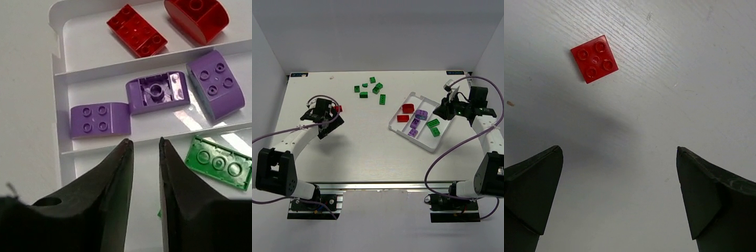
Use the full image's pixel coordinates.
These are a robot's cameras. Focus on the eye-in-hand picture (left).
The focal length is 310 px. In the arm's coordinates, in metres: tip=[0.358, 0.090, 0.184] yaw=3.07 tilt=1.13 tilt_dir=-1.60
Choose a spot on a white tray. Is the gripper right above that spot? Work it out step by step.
White tray: at (57, 61)
Spot straight below the gripper: (166, 168)
Error right in the image ≈ -0.115 m
Error up in the image ≈ 0.109 m
Image right, in the arm's axes = (cos(yaw), sin(yaw)) = (cos(3.07), sin(3.07)) = (-0.997, 0.072)
Image up, in the arm's axes = (-sin(yaw), cos(yaw)) = (-0.072, -0.997)
Move = error right * image right + error up * image up = -0.115 * (-0.997, 0.072) + 0.109 * (-0.072, -0.997) = (0.107, -0.117) m
Goal = tip + move = (0.358, 0.090) + (0.107, -0.117) = (0.465, -0.027) m
Distance to move = sqrt(0.107^2 + (-0.117)^2) = 0.159 m
Lined up (within 0.02 m)? 0.159 >= 0.02, so no
